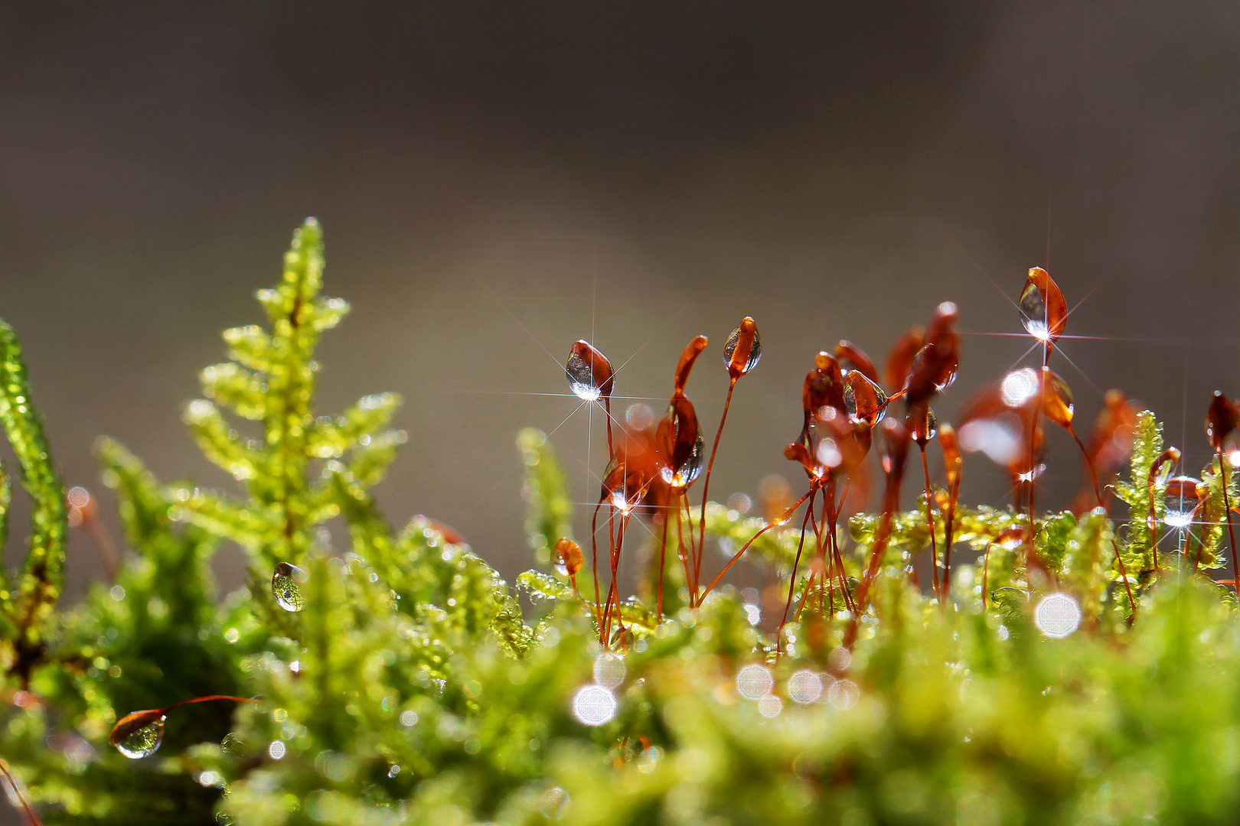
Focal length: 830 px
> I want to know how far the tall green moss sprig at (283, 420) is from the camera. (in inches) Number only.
1.8
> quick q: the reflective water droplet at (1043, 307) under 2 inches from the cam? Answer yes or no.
Yes.
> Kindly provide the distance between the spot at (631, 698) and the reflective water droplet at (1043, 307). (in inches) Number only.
1.1
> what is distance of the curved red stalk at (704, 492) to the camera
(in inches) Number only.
1.7
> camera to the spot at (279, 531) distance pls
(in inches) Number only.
1.8
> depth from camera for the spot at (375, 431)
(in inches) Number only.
1.9
